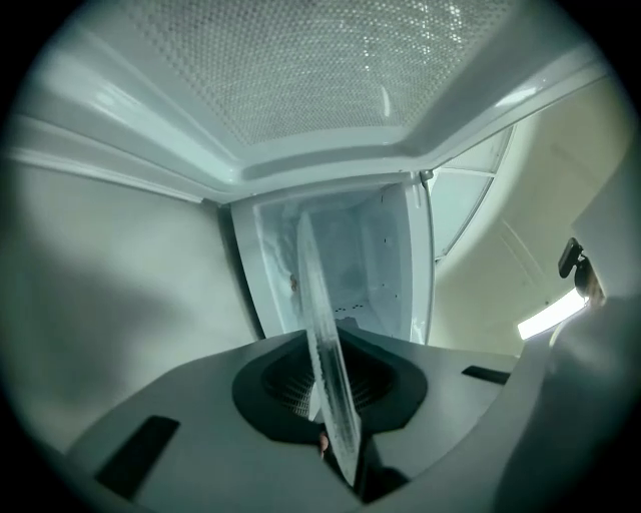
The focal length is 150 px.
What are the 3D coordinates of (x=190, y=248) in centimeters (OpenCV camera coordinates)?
(-11.9, -0.5, 11.3)

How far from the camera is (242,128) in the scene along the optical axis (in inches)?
2.59

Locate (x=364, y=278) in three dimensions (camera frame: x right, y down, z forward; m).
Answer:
(0.122, 0.068, 0.423)

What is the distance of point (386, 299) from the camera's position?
1.039ft

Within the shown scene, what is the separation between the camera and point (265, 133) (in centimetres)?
7.5

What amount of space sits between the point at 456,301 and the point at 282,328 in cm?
311.9

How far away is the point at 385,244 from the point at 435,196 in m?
1.009

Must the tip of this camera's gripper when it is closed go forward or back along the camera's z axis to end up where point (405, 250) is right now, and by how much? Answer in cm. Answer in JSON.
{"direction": "forward", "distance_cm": 7.2}

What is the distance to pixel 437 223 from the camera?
3.700 feet

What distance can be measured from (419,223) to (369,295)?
0.296 metres

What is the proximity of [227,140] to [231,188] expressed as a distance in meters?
0.048

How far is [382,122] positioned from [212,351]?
22.7 centimetres

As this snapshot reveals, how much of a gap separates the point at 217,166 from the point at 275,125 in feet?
0.159

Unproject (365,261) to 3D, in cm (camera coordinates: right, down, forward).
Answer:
(11.9, 1.8, 40.6)

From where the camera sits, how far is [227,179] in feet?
0.323

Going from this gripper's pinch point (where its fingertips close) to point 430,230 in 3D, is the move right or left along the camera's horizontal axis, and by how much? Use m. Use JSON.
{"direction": "right", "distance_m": 0.126}

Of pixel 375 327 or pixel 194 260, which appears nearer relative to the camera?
pixel 194 260

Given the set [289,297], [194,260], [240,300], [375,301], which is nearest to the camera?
[194,260]

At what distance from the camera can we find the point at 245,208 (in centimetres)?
15.6

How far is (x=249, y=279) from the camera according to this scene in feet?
0.556

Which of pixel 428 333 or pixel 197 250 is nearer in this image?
pixel 197 250

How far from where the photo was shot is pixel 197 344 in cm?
9.4

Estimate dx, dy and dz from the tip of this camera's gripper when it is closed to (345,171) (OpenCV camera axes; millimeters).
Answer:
(14, -130, 19)

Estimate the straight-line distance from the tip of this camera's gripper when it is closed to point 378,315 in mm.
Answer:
297

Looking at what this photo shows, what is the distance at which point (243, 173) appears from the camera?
0.104 meters

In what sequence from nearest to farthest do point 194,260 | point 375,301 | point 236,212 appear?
point 194,260 → point 236,212 → point 375,301

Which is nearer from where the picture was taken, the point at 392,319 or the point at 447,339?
the point at 392,319
